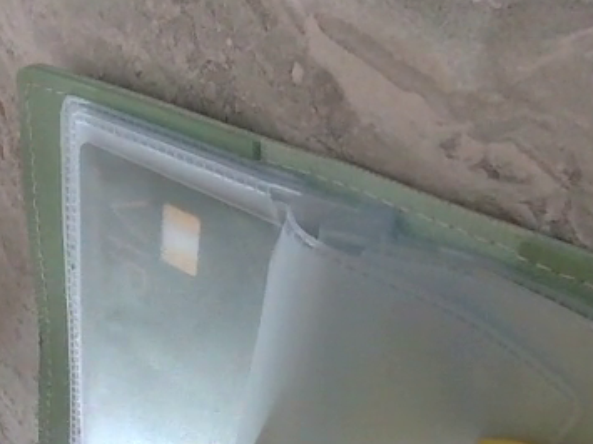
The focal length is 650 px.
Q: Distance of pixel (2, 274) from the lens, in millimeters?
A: around 177 mm
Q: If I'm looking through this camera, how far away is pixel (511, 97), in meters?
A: around 0.082 m
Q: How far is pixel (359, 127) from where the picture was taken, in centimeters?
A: around 9.7 cm
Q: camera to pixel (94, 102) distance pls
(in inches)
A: around 4.8 in
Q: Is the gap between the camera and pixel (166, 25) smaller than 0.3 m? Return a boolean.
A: true
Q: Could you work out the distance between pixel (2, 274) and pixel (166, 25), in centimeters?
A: around 9.4 cm
